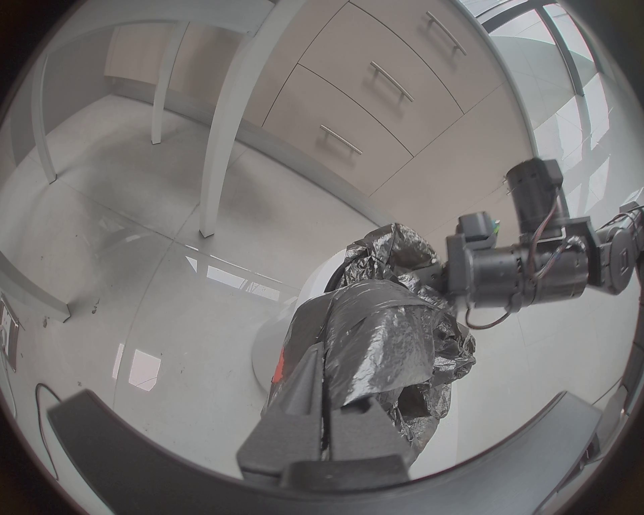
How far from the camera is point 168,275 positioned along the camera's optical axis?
259mm

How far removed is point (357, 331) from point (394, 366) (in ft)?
0.078

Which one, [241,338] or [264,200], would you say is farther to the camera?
[264,200]

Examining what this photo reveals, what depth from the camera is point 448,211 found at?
63.8cm

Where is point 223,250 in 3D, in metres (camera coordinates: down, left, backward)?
(-0.016, 0.211, -0.348)

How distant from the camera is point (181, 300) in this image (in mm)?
256

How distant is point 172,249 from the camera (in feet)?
0.924

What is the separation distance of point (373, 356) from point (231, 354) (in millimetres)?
302

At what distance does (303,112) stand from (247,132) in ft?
0.777

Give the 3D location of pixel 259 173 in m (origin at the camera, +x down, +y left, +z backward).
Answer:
(-0.279, 0.202, -0.522)

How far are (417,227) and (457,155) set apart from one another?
0.366 metres

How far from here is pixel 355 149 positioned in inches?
18.81

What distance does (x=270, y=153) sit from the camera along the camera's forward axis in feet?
1.908

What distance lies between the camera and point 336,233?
60.6 cm

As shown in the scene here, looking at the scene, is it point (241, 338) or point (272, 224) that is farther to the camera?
point (272, 224)

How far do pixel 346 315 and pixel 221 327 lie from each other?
0.290 metres

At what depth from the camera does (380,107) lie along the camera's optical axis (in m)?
0.379

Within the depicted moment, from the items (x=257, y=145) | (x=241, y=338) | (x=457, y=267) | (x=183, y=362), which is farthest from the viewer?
(x=257, y=145)

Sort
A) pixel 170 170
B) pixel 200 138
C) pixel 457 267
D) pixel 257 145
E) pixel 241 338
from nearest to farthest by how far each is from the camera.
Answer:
pixel 457 267 → pixel 241 338 → pixel 170 170 → pixel 200 138 → pixel 257 145

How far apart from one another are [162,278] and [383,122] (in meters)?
0.667

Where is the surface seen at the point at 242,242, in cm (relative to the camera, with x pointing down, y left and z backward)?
(-3.7, 18.3, -38.4)

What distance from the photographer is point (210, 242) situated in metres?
0.339
